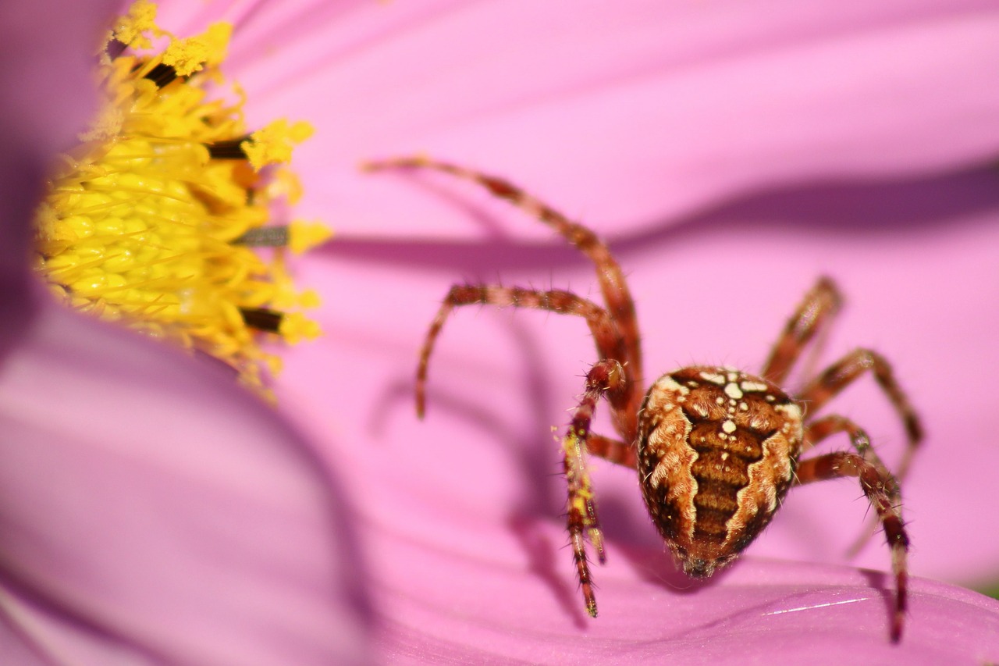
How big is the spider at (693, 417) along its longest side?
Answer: 25 mm
